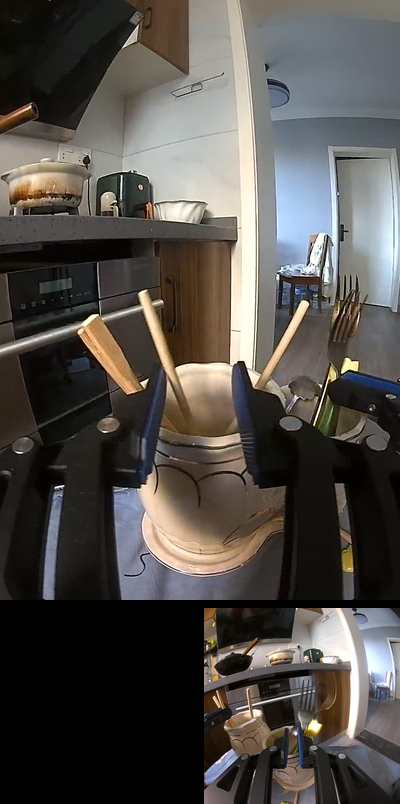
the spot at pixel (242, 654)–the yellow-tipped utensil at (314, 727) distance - 66.8cm
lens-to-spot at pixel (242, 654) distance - 47.6cm
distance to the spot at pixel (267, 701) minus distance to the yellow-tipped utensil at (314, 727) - 33.9cm
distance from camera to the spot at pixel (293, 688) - 57.2cm
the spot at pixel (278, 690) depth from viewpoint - 53.6cm
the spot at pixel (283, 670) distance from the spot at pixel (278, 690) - 12.5cm
